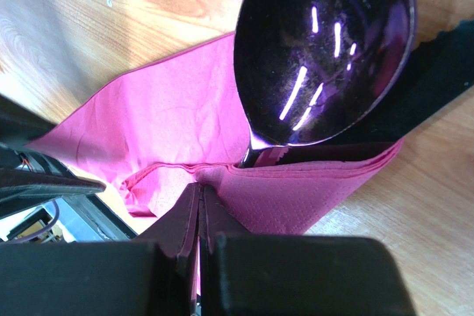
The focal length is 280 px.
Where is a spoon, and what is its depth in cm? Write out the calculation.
Pixel: (322, 49)
Opposite edges: (236, 83), (393, 83)
Span in pixels = 393 - 236 = 157 px
Real span ≈ 4.3 cm
Depth = focal length × real span / span in pixels = 280 × 4.3 / 157 = 7.7 cm
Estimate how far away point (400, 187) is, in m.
0.079
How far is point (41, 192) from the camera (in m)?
0.173
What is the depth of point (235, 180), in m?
0.119
